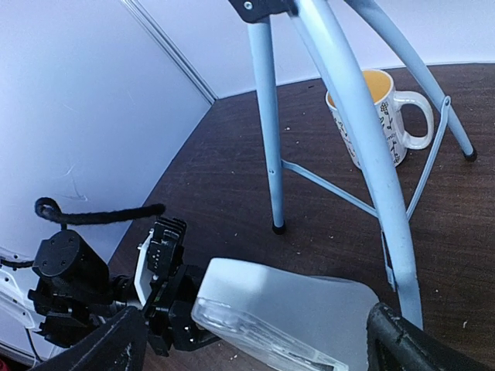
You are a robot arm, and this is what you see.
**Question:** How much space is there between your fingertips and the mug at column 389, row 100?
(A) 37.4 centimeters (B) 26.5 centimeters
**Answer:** B

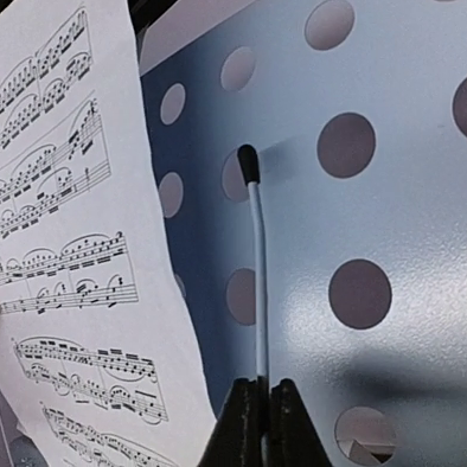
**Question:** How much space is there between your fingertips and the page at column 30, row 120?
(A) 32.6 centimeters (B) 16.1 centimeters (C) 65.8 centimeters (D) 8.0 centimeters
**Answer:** B

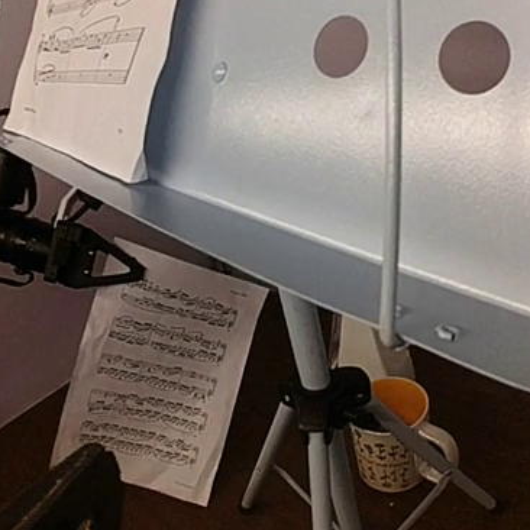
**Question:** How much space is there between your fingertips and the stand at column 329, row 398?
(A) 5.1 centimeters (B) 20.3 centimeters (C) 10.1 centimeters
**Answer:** B

